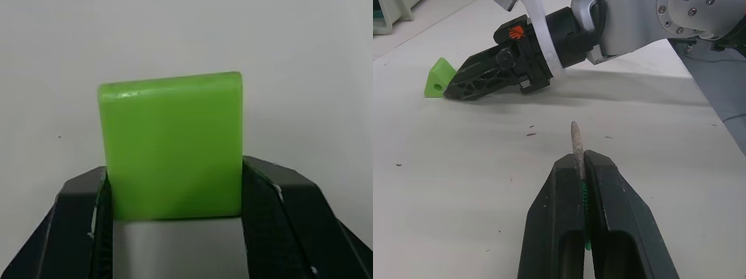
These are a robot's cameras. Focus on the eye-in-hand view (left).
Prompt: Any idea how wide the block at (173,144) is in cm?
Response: 2.8

